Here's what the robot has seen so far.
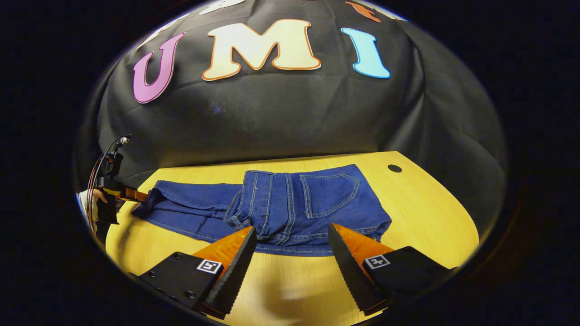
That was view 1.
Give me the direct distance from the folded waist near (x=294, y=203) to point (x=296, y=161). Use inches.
roughly 10.2 in

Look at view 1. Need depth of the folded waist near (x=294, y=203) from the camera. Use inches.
roughly 10.2 in

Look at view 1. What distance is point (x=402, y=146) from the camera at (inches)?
roughly 21.6 in

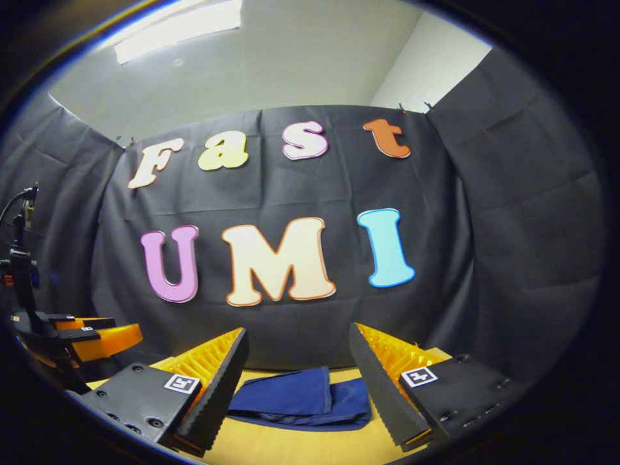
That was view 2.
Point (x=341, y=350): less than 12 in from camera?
nope

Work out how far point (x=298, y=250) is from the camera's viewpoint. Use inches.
roughly 27.8 in

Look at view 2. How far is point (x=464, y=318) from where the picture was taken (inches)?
roughly 24.4 in

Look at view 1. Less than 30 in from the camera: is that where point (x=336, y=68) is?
yep

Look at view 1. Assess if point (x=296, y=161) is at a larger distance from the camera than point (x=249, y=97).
yep

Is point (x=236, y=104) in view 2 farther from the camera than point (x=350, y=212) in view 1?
yep

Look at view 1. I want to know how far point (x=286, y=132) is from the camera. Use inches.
roughly 17.9 in

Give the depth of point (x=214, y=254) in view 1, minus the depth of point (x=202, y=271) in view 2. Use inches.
-24.0 in

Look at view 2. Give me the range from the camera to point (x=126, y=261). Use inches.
roughly 25.0 in

